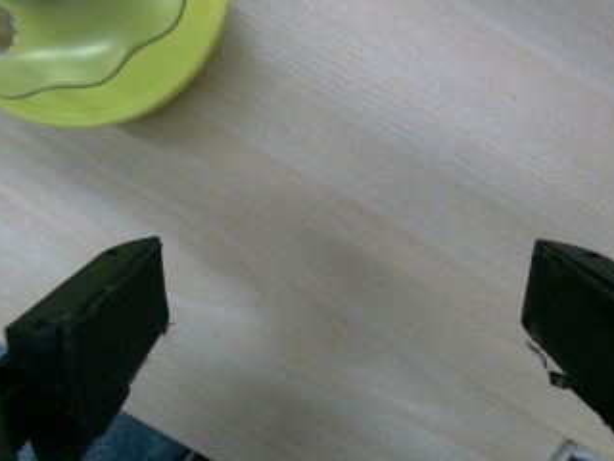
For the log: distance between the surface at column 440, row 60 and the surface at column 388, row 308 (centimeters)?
9.3

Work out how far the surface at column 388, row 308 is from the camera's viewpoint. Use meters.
0.154

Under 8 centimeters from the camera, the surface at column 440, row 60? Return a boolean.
False

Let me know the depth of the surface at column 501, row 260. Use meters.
0.154

